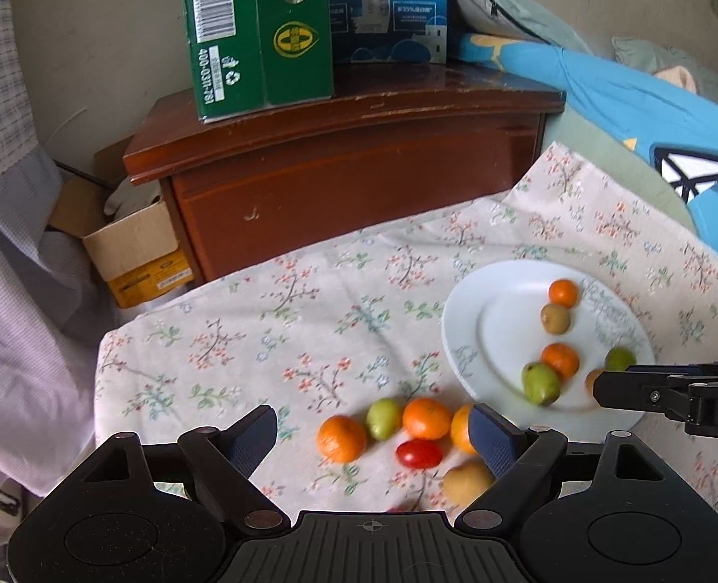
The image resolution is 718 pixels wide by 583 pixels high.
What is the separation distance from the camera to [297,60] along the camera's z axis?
0.842ft

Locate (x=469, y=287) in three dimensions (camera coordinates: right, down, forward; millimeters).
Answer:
(101, -4, 334)

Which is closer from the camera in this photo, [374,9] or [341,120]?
[341,120]

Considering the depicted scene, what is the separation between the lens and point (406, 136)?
35.3 centimetres

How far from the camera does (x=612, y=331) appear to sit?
29.1cm

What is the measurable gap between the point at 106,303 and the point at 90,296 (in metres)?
0.037

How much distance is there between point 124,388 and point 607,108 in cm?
58.0

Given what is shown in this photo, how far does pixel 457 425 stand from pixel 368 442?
0.063 metres

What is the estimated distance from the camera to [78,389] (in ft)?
1.260

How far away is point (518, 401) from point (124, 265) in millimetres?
472

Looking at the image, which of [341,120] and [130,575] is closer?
[130,575]

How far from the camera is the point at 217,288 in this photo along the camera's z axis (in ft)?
1.179

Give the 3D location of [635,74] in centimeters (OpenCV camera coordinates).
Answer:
(30.2, -25.2, 27.9)

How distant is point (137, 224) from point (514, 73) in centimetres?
54.7

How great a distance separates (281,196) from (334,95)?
10.7cm

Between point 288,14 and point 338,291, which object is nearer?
point 288,14

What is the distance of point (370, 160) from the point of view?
0.355m

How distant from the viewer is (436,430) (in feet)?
0.747

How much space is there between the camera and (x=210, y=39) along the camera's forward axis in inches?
8.75

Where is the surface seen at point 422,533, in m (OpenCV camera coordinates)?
(0.010, 0.039, 0.051)

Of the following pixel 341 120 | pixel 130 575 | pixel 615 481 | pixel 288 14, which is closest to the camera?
pixel 130 575

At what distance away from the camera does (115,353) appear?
11.96 inches

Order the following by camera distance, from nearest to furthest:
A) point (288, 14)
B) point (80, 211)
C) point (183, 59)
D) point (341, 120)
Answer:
1. point (288, 14)
2. point (341, 120)
3. point (80, 211)
4. point (183, 59)
